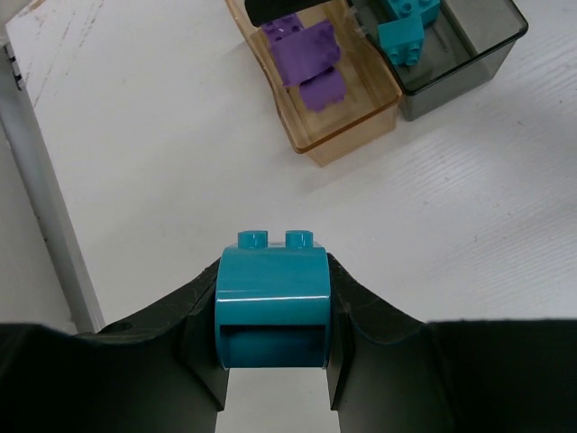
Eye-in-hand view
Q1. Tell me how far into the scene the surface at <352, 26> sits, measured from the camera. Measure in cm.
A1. Maybe 26.3 cm.

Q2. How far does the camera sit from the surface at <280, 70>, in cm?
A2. It's 27.2 cm away.

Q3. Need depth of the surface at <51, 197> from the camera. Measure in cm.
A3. Close to 45.9 cm.

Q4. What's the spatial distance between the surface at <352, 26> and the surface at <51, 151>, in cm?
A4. Approximately 35.4 cm.

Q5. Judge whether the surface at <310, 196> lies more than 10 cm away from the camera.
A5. Yes.

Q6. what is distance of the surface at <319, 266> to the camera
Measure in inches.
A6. Its depth is about 4.3 in.

